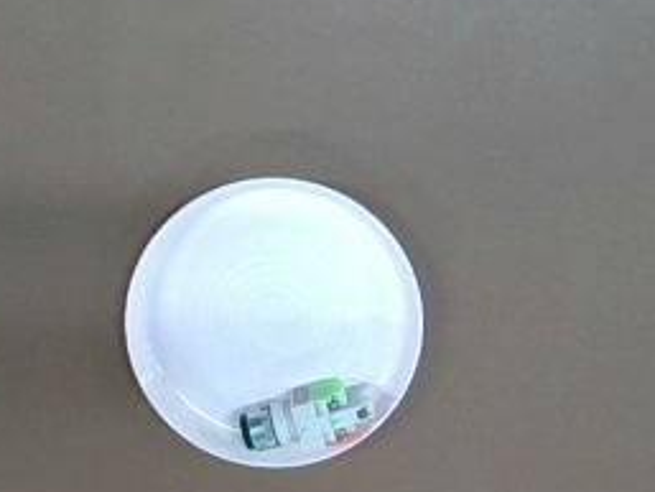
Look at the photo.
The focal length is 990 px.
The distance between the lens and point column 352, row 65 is 60.4 cm.
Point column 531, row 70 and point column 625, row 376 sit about 20.6 cm from each other.
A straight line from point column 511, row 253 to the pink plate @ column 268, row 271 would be 15.3 cm long.
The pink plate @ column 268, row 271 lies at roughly 62.1 cm from the camera.
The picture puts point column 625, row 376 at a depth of 64.4 cm.
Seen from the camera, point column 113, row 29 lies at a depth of 59.6 cm.
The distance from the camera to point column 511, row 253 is 62.8 cm.
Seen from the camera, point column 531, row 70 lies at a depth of 60.7 cm.
